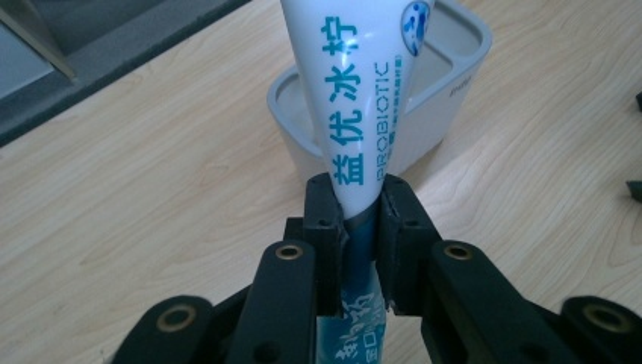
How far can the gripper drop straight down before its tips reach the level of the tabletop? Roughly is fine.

0.17 metres.

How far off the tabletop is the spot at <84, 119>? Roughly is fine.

0.00 metres.

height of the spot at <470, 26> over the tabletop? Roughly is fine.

0.11 metres.

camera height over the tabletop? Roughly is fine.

0.28 metres.

